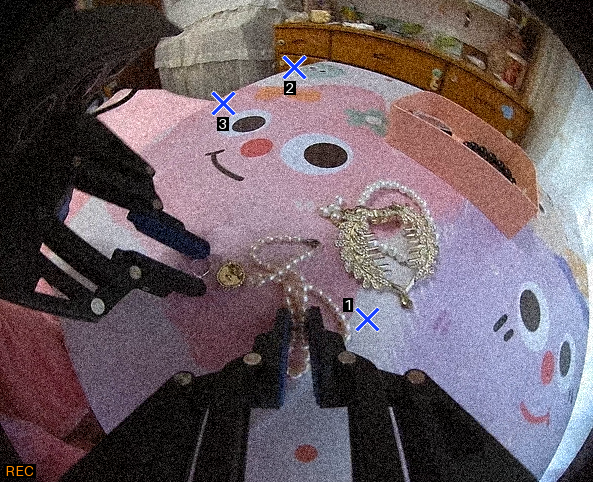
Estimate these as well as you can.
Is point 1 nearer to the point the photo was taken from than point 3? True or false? true
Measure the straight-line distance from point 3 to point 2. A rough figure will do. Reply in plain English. In the real scene, point 3 and point 2 are separated by 924 mm, point to point.
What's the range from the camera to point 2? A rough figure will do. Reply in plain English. The camera's distance to point 2 comes out to 856 mm.
